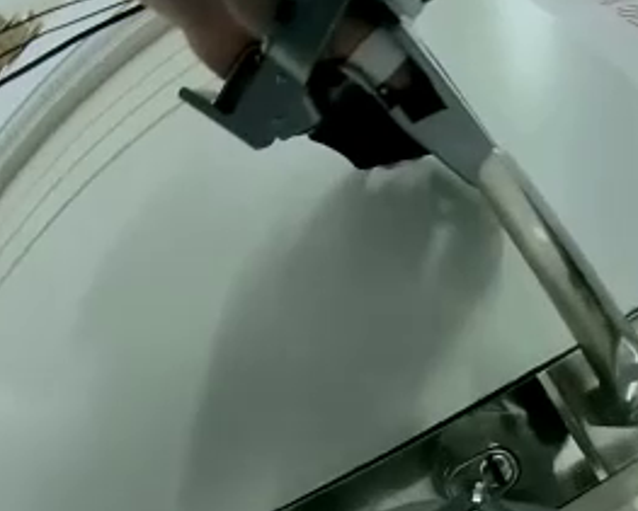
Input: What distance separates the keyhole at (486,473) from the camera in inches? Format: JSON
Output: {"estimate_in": 5.8}
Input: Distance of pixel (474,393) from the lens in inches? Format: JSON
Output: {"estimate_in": 6.8}
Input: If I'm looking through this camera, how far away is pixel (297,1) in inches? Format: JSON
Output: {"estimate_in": 6.3}
